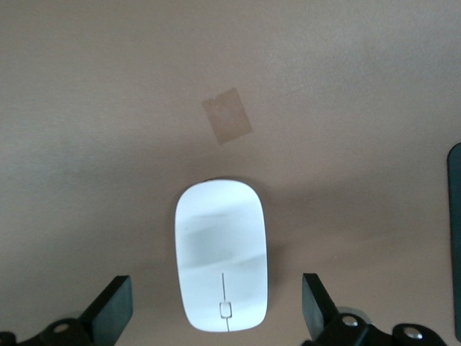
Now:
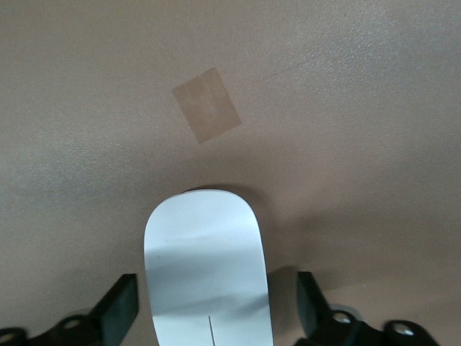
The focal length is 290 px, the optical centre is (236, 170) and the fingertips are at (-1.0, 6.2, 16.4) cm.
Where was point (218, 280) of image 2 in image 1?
[230, 245]
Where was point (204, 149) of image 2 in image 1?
[222, 149]
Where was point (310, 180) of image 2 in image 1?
[301, 176]
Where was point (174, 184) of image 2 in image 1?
[197, 174]
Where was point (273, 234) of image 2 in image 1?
[272, 214]
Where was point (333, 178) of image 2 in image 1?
[318, 176]
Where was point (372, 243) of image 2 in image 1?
[343, 224]
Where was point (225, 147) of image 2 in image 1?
[239, 148]
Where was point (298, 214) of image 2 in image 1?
[290, 200]
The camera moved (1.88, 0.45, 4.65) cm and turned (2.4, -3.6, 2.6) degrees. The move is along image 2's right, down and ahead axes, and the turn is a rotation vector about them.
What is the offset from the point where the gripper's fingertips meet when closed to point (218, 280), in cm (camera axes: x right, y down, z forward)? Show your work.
Match in image 1: (230, 245)
Lens distortion: small
With the camera's turn undone = (230, 245) rotated by (-2.4, 3.6, -2.6) degrees = (252, 258)
Shift in x = 252 - 218 = 34 px
Pixels from centre = 252 - 236 = 16 px
Depth = (focal length * move right - pixels from centre * move ahead) / shift = (290 * 1.88 - 16 * 4.65) / 34 = (545.2 - 74.4) / 34 = 470.8 / 34 = 13.8 cm
Right of the camera = (x - centre x) * depth / focal length = (218 - 236) * 13.8 / 290 = -0.9 cm
Down from the camera = (y - centre y) * depth / focal length = (280 - 170) * 13.8 / 290 = 5.2 cm
From the fingertips = (right, down, depth) - fingertips = (-0.9, 5.2, 13.8) - (-1.0, 6.2, 16.4) = (0.1, -1.0, -2.6) cm
Would the fingertips close on that exact spot? maybe
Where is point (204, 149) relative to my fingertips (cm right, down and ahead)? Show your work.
Match in image 1: (222, 149)
Lens distortion: small
With the camera's turn undone = (222, 149) rotated by (-2.4, 3.6, -2.6) degrees = (240, 161)
Shift in x = 240 - 204 = 36 px
Pixels from centre = 240 - 236 = 4 px
Depth = (focal length * move right - pixels from centre * move ahead) / shift = (290 * 1.88 - 4 * 4.65) / 36 = (545.2 - 18.6) / 36 = 526.6 / 36 = 14.6 cm
Right of the camera = (x - centre x) * depth / focal length = (204 - 236) * 14.6 / 290 = -1.6 cm
Down from the camera = (y - centre y) * depth / focal length = (149 - 170) * 14.6 / 290 = -1.1 cm
From the fingertips = (right, down, depth) - fingertips = (-1.6, -1.1, 14.6) - (-1.0, 6.2, 16.4) = (-0.6, -7.3, -1.8) cm
Would the fingertips close on that exact spot? no
